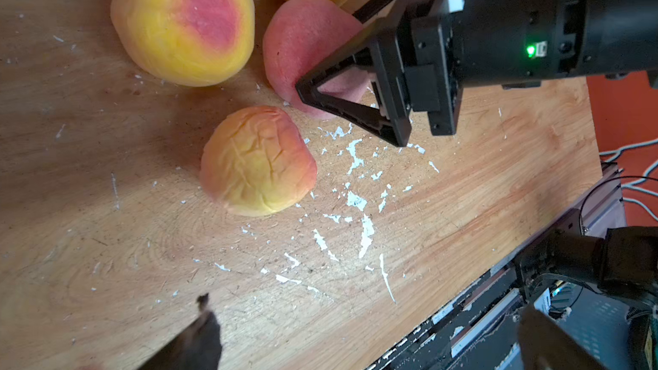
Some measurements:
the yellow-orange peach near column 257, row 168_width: 6.7 cm
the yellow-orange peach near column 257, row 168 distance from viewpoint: 16.7 cm
